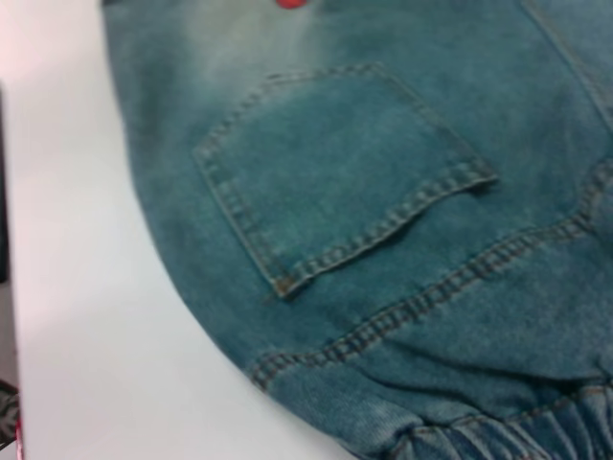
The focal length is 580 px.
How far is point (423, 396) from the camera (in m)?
0.229
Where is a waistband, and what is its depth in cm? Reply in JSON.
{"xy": [517, 436], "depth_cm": 21.8}
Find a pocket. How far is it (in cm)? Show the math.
Pixel: (335, 172)
Endpoints: (226, 215), (424, 105)
Apparent size = √((424 - 226)² + (215 - 105)²) = 227 px
Physical size ≈ 12.8 cm
Depth = focal length × physical size / apparent size = 580 × 12.8 / 227 = 32.7 cm
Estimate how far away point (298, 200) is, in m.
0.301
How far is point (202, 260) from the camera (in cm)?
29.4
